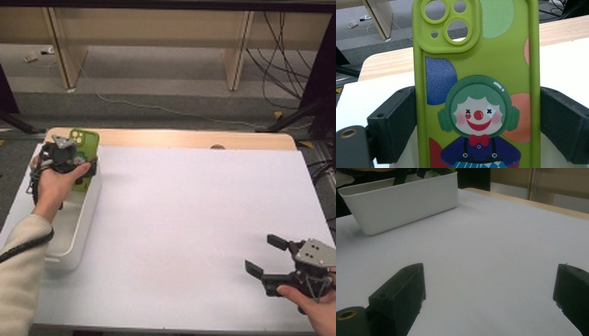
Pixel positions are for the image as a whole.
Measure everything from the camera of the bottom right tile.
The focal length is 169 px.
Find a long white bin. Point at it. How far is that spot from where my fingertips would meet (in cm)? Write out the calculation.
Where the fingertips would meet: pixel (487, 270), depth ≈ 11.2 cm
Long white bin: pixel (398, 200), depth ≈ 38.8 cm
Ahead = object depth − fingertip depth = 38.8 − 11.2 = 27.6 cm
Right of the fingertips ≈ -18.3 cm
Down from the fingertips ≈ -14.5 cm
Total distance = √(ahead² + right² + down²) = √(27.6² + (-18.3)² + (-14.5)²) = 36.2 cm
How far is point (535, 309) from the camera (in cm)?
21.2
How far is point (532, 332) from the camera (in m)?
0.19
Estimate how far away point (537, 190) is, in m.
1.70
